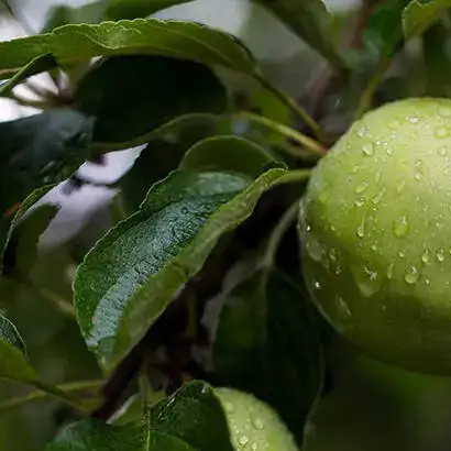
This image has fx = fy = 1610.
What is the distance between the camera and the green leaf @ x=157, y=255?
357 mm
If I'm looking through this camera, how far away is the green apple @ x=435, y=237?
377 mm
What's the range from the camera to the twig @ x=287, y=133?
431 mm
